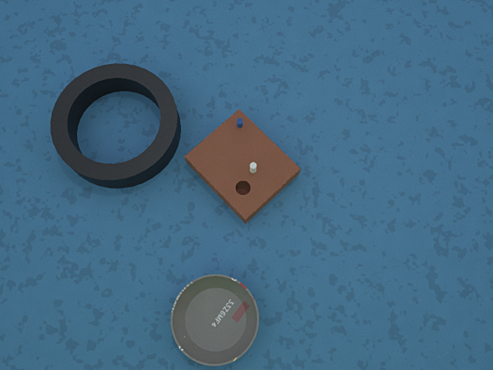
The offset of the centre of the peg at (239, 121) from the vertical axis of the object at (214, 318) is 6.2 in.
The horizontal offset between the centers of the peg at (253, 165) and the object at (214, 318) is 4.7 in.
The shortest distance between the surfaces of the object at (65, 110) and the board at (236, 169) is 0.5 in.
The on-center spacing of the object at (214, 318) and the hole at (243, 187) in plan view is 4.1 in.
